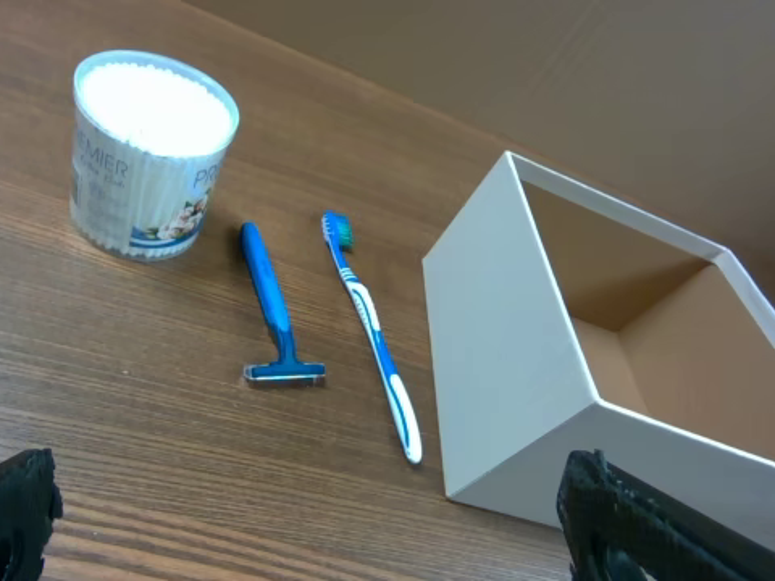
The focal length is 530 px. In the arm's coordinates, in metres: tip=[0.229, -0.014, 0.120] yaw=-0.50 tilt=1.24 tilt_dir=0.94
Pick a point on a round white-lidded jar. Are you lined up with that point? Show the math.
Round white-lidded jar: at (150, 154)
Going straight down, the gripper lands: below the picture
Error right in the picture: about -0.054 m
Error up in the picture: about 0.168 m
Picture right, in the arm's axes = (cos(yaw), sin(yaw)) = (cos(-0.50), sin(-0.50)) = (0.878, -0.479)
Picture up, in the arm's axes = (-sin(yaw), cos(yaw)) = (0.479, 0.878)
Move = error right * picture right + error up * picture up = -0.054 * (0.878, -0.479) + 0.168 * (0.479, 0.878) = (0.033, 0.173) m
Target = tip + move = (0.229, -0.014) + (0.033, 0.173) = (0.262, 0.159) m
Length of the move = sqrt(0.033^2 + 0.173^2) = 0.176 m
Lined up (within 0.02 m)? 0.176 >= 0.02, so no
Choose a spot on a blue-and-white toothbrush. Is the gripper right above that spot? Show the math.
Blue-and-white toothbrush: at (372, 334)
Going straight down, the gripper lands: below the picture
Error right in the picture: about 0.090 m
Error up in the picture: about 0.156 m
Picture right, in the arm's axes = (cos(yaw), sin(yaw)) = (cos(-0.50), sin(-0.50)) = (0.878, -0.479)
Picture up, in the arm's axes = (-sin(yaw), cos(yaw)) = (0.479, 0.878)
Move = error right * picture right + error up * picture up = 0.090 * (0.878, -0.479) + 0.156 * (0.479, 0.878) = (0.154, 0.094) m
Target = tip + move = (0.229, -0.014) + (0.154, 0.094) = (0.383, 0.080) m
Length of the move = sqrt(0.154^2 + 0.094^2) = 0.180 m
Lined up (within 0.02 m)? 0.180 >= 0.02, so no
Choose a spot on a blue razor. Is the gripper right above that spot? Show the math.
Blue razor: at (272, 307)
Going straight down, the gripper lands: below the picture
Error right in the picture: about 0.025 m
Error up in the picture: about 0.152 m
Picture right, in the arm's axes = (cos(yaw), sin(yaw)) = (cos(-0.50), sin(-0.50)) = (0.878, -0.479)
Picture up, in the arm's axes = (-sin(yaw), cos(yaw)) = (0.479, 0.878)
Move = error right * picture right + error up * picture up = 0.025 * (0.878, -0.479) + 0.152 * (0.479, 0.878) = (0.095, 0.121) m
Target = tip + move = (0.229, -0.014) + (0.095, 0.121) = (0.324, 0.107) m
Length of the move = sqrt(0.095^2 + 0.121^2) = 0.154 m
Lined up (within 0.02 m)? 0.154 >= 0.02, so no
